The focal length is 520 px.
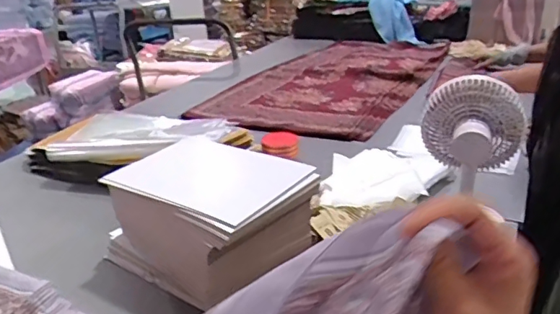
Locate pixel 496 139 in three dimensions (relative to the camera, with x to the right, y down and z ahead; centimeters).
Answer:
(35.4, -2.9, 84.3)

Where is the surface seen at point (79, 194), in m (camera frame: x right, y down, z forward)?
(-0.423, 0.078, 1.084)

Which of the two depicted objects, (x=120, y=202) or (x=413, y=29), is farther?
(x=413, y=29)

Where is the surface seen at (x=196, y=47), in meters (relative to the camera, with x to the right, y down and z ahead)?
(-0.405, -0.535, 2.506)

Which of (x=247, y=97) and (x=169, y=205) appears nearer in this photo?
(x=169, y=205)

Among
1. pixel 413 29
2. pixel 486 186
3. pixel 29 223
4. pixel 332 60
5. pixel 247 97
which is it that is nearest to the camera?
pixel 29 223

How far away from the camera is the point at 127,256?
84.3 centimetres

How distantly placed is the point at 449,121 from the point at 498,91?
0.087 meters

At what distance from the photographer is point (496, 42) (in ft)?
7.133

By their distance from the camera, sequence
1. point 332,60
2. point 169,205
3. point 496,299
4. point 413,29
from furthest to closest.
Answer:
point 413,29, point 332,60, point 169,205, point 496,299

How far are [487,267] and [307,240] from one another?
532 mm

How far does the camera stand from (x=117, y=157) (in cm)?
111.4

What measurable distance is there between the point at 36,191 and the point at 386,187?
0.754m

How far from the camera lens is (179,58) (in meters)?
2.479

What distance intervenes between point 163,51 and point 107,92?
45.3 cm

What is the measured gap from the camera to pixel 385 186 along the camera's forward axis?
980mm

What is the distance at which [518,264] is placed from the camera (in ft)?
0.938

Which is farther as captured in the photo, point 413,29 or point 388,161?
point 413,29

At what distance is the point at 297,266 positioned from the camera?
306 millimetres

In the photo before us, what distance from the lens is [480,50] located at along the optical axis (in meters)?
2.161

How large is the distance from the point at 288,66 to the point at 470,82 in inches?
46.90

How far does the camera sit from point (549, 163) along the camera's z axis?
1.164 meters

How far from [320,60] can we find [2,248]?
1319 millimetres
